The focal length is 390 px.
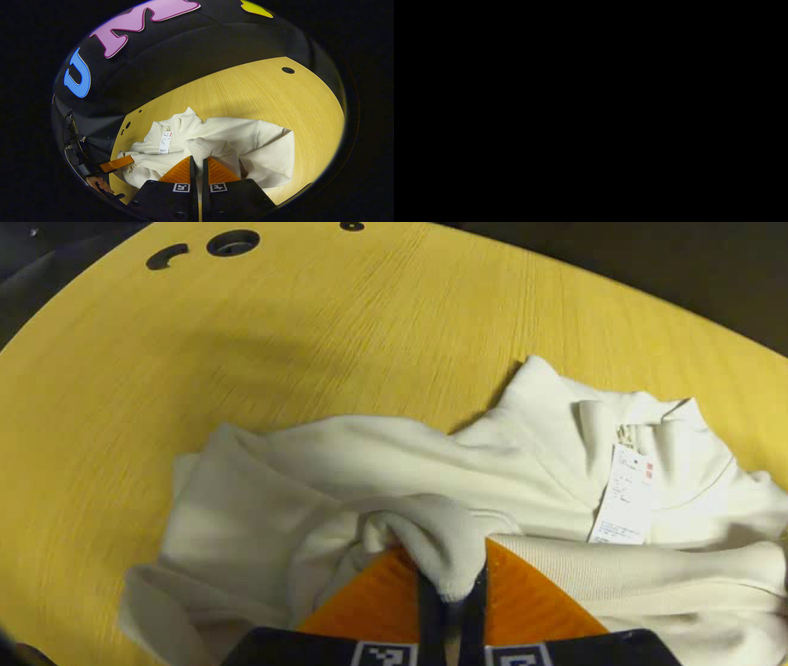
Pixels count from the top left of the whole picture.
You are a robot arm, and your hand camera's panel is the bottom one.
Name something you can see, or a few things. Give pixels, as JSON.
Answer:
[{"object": "cream sweater", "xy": [436, 498]}]

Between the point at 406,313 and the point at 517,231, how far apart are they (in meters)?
0.15

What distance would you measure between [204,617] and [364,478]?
0.11 metres

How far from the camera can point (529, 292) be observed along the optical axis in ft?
1.02

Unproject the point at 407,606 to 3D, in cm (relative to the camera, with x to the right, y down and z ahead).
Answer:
(0.2, 5.2, 10.0)

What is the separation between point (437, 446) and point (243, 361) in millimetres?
148

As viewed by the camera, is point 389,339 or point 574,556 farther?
point 389,339

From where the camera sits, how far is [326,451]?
0.628 ft

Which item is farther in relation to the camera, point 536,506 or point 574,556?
point 536,506

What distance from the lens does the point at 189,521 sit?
16.0cm

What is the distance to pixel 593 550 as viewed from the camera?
0.505 feet

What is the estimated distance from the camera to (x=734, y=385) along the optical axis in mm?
276

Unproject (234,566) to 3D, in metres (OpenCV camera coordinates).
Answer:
(-0.071, 0.064, 0.154)

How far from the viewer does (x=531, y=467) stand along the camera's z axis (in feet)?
0.66

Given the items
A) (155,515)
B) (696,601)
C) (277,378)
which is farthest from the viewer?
(277,378)

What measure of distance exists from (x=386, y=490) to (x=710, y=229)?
1.161 ft

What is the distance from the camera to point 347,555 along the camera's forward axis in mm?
149

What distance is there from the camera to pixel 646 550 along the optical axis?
6.05 inches
